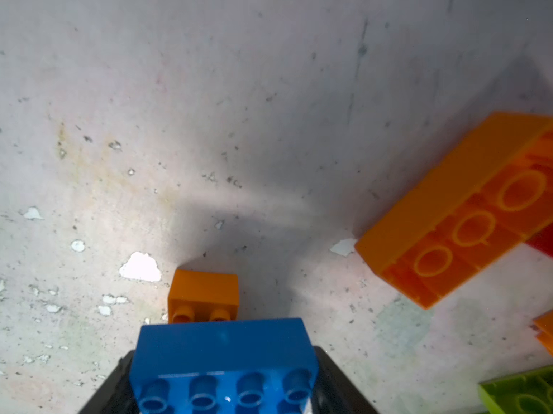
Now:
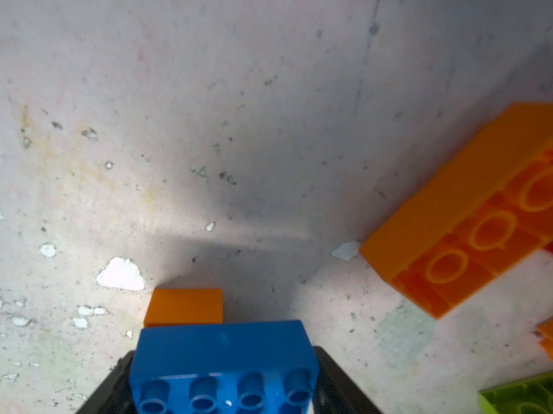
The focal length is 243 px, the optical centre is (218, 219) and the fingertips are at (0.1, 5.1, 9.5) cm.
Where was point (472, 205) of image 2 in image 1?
[453, 205]
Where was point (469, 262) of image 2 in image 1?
[453, 257]
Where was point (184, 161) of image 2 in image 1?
[196, 168]
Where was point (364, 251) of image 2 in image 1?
[358, 247]
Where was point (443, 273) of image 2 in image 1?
[429, 267]
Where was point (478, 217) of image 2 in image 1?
[460, 216]
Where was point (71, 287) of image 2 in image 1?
[97, 278]
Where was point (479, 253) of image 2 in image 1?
[462, 248]
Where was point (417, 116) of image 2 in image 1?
[405, 124]
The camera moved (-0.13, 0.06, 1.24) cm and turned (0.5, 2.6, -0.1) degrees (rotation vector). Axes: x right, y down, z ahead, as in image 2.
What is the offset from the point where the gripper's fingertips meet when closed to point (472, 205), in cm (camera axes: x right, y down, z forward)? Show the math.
Same point in image 1: (453, 205)
Lens distortion: small
Without the rotation = (453, 205) rotated by (-0.5, -2.6, 0.1) degrees = (432, 208)
Parallax in x = 432 - 472 = -40 px
Pixels from centre = 432 - 218 = 214 px
Depth = (focal length * move right - pixels from centre * move ahead) / parallax = (243 * (-0.13) - 214 * 1.24) / (-40) = (-31.59 - 265.36) / (-40) = -296.95 / (-40) = 7.4 cm
Right of the camera = (x - centre x) * depth / focal length = (472 - 218) * 7.4 / 243 = 7.7 cm
Down from the camera = (y - centre y) * depth / focal length = (205 - 219) * 7.4 / 243 = -0.4 cm
Offset = (right, down, depth) - fingertips = (7.7, -0.4, 7.4) - (0.1, 5.1, 9.5) = (7.6, -5.5, -2.1) cm
Would the fingertips close on that exact spot? no
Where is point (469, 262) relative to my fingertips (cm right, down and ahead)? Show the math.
Same point in image 1: (453, 257)
Lens distortion: small
Without the rotation = (453, 257) rotated by (-0.5, -2.6, 0.1) degrees = (433, 258)
Parallax in x = 433 - 469 = -36 px
Pixels from centre = 433 - 218 = 215 px
Depth = (focal length * move right - pixels from centre * move ahead) / parallax = (243 * (-0.13) - 215 * 1.24) / (-36) = (-31.59 - 266.6) / (-36) = -298.19 / (-36) = 8.3 cm
Right of the camera = (x - centre x) * depth / focal length = (469 - 218) * 8.3 / 243 = 8.6 cm
Down from the camera = (y - centre y) * depth / focal length = (262 - 219) * 8.3 / 243 = 1.5 cm
Offset = (right, down, depth) - fingertips = (8.6, 1.5, 8.3) - (0.1, 5.1, 9.5) = (8.5, -3.6, -1.2) cm
Would the fingertips close on that exact spot? no
